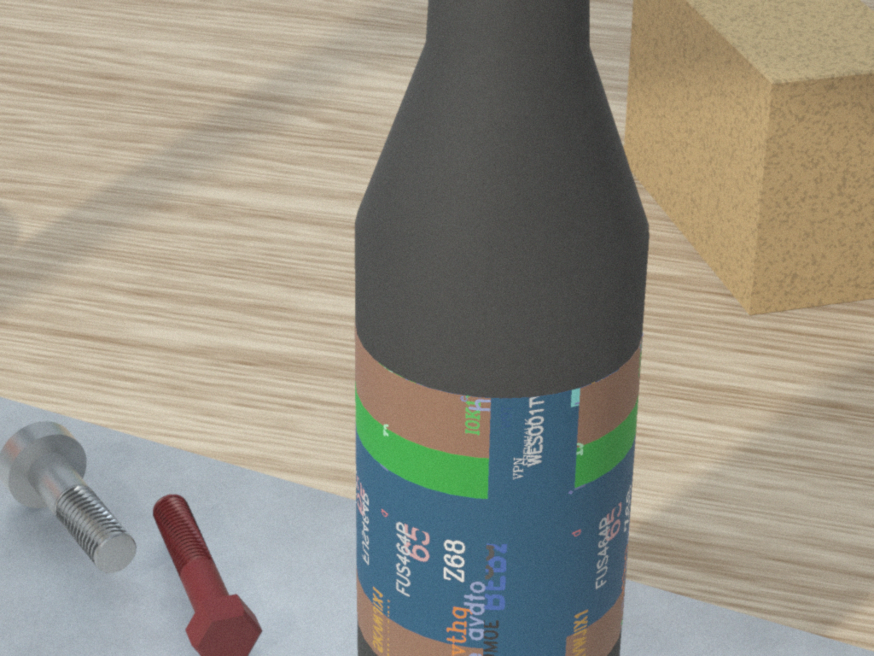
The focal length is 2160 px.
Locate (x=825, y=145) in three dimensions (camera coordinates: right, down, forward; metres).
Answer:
(0.123, -0.057, 0.681)

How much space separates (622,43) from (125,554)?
1.384ft

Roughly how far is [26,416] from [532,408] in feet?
0.81

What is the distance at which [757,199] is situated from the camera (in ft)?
2.25

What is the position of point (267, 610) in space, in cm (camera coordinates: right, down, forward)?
(-4.3, 7.2, 55.2)

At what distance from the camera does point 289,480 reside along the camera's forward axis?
62.0 centimetres

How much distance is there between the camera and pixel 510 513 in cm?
43.9

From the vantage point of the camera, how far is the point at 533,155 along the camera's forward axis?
1.342 ft

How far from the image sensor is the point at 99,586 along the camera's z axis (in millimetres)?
560

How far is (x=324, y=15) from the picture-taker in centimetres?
92.6

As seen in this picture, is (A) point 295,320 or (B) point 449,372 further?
(A) point 295,320

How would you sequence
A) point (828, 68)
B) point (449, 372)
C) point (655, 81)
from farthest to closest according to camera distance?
point (655, 81)
point (828, 68)
point (449, 372)

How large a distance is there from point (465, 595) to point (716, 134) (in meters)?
0.30

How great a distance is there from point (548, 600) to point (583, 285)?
74 millimetres

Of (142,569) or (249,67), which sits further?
(249,67)

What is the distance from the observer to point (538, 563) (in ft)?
1.47

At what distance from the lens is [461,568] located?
0.45 metres
